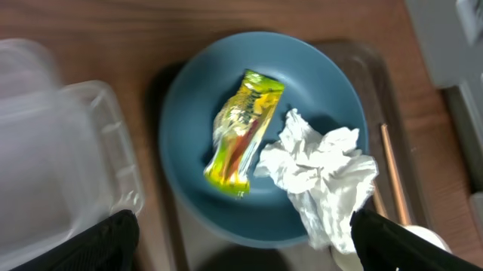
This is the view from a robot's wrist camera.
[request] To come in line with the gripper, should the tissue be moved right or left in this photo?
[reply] left
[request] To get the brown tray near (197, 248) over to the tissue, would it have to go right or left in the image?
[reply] right
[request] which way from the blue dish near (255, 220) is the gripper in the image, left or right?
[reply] left
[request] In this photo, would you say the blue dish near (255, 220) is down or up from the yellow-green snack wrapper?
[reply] down
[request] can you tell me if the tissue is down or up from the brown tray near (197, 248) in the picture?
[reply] up
